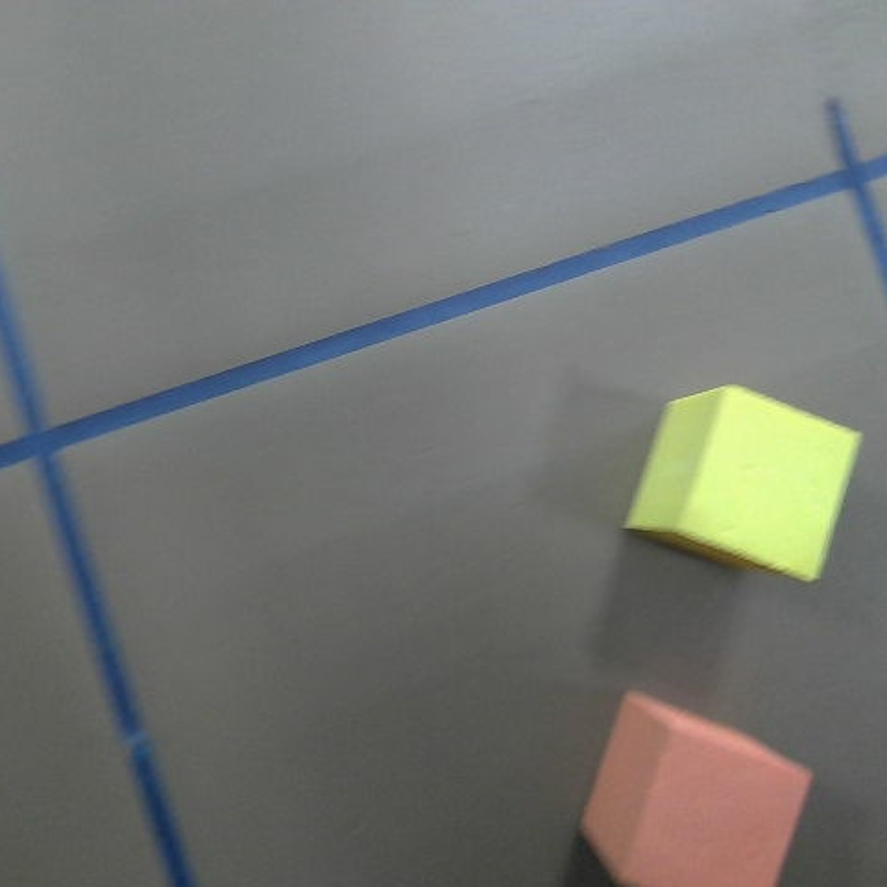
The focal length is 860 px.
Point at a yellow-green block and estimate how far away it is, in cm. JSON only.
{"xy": [747, 472], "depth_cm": 34.3}
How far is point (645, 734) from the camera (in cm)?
35.4
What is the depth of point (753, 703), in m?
0.40
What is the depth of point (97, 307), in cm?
38.2
